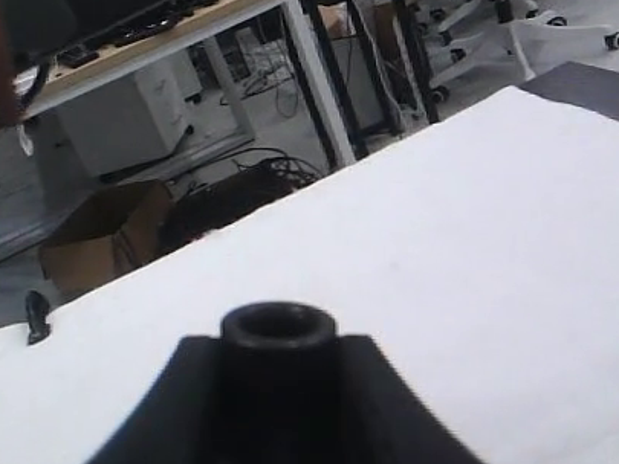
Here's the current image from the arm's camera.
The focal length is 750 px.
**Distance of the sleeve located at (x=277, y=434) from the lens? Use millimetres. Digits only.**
107

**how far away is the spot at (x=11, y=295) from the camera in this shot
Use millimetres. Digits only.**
2386

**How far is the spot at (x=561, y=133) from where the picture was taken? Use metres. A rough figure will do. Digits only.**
0.64

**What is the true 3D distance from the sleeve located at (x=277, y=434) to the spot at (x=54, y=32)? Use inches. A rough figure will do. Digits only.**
4

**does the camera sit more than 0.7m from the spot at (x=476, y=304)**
No.

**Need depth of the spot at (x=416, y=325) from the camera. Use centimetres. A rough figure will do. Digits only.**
49

